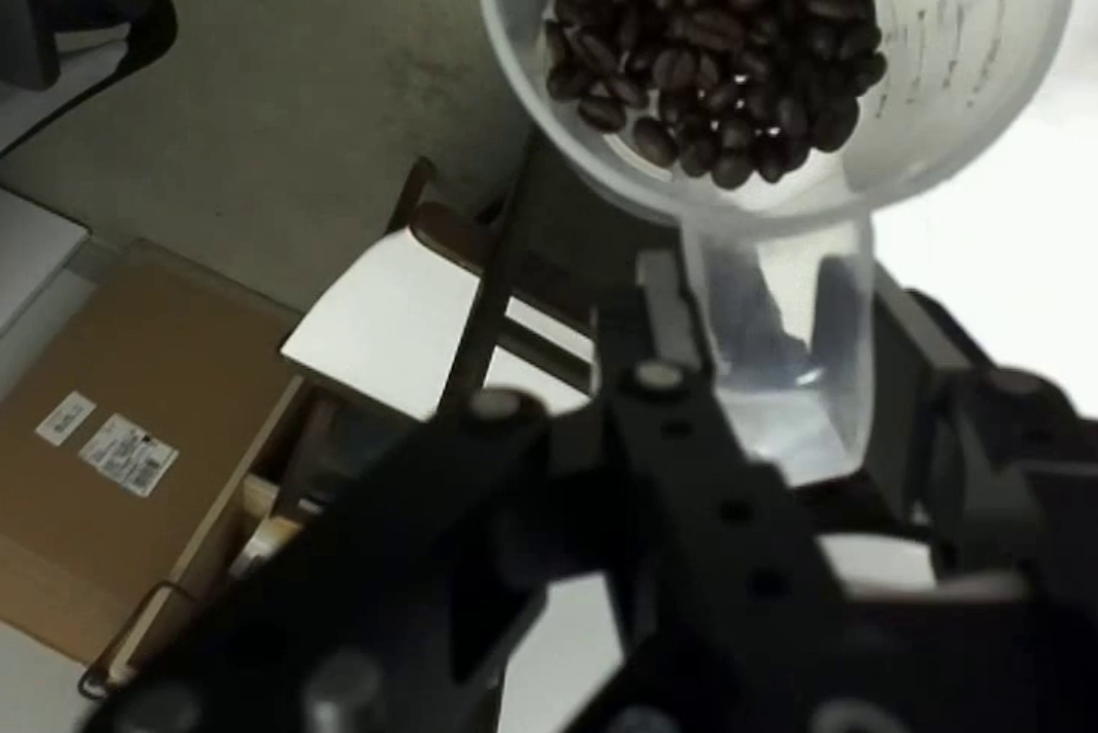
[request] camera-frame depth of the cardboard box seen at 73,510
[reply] It's roughly 7.5 feet from the lens.
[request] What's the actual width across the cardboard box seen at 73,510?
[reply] Just about 2.8 feet.
